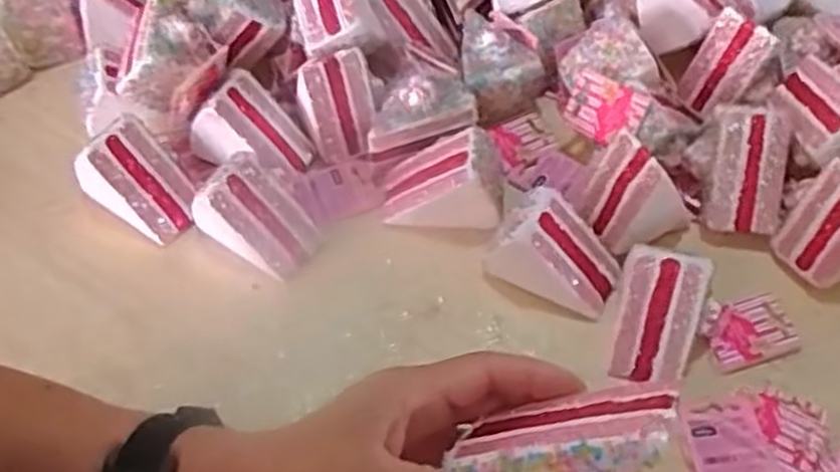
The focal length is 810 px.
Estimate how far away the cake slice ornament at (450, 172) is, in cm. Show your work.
Edge pixels: (384, 178), (503, 178)
Real span ≈ 8.8 cm
Apparent span = 503 − 384 = 119 px
Distance from the camera = focal length × real span ÷ apparent span = 810 × 8.8 ÷ 119 = 59.9 cm
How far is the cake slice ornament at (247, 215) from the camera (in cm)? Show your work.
Edge pixels: (209, 177), (301, 265)
Real span ≈ 9.3 cm
Apparent span = √((301 − 209)² + (265 − 177)²) = 127 px
Distance from the camera = focal length × real span ÷ apparent span = 810 × 9.3 ÷ 127 = 59.3 cm
